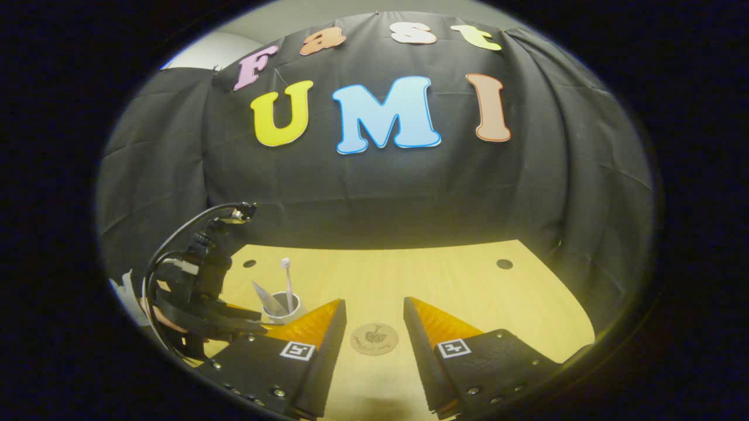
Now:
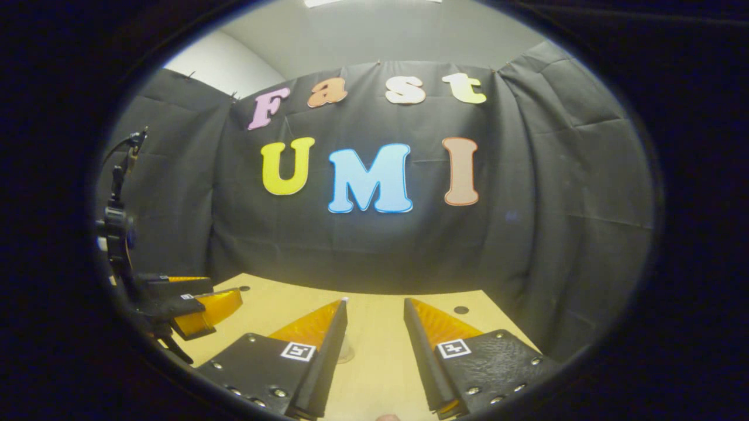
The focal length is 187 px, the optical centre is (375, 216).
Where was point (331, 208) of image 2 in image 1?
[341, 149]
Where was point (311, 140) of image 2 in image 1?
[309, 83]
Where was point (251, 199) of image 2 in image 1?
[244, 158]
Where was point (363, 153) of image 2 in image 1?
[374, 87]
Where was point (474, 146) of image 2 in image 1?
[499, 84]
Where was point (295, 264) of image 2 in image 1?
[305, 222]
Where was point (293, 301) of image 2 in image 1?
[310, 268]
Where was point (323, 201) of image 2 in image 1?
[330, 143]
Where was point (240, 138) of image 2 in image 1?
[225, 100]
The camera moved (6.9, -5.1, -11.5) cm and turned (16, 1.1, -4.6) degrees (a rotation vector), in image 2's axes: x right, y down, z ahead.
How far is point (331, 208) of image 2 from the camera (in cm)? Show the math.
In image 1: (341, 149)
Lens distortion: too large to triangulate
Depth by eye ≈ 76.9 cm
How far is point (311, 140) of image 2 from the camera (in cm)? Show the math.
In image 1: (309, 83)
Lens distortion: too large to triangulate
Depth by eye ≈ 78.0 cm
